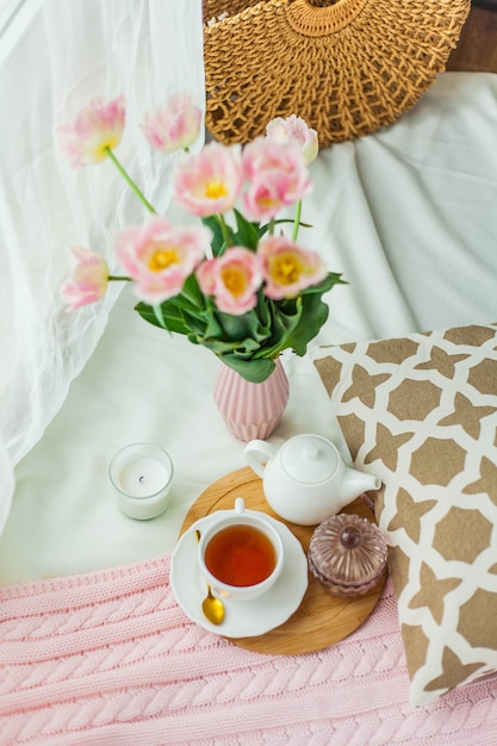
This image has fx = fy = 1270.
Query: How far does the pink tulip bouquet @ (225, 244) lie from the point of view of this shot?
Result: The depth is 1.252 m.
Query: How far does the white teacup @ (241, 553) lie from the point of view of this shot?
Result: The depth is 1.398 m.
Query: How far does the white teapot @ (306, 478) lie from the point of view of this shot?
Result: The depth is 1.399 m.
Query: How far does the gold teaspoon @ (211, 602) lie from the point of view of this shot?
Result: The depth is 1.404 m.
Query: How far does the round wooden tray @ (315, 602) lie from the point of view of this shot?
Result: The depth is 1.425 m.
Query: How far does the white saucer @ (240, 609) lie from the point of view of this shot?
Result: The depth is 1.403 m.
